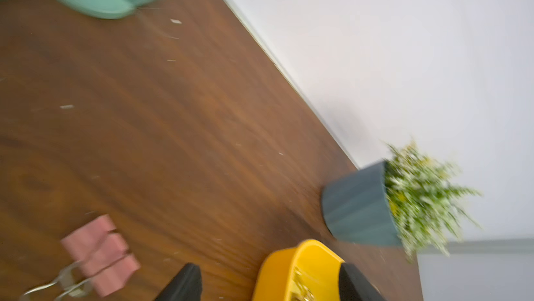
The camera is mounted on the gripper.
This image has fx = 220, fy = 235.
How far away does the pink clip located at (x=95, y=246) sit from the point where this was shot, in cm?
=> The pink clip located at (x=95, y=246) sits about 16.6 centimetres away.
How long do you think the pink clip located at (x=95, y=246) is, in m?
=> 0.054 metres, roughly.
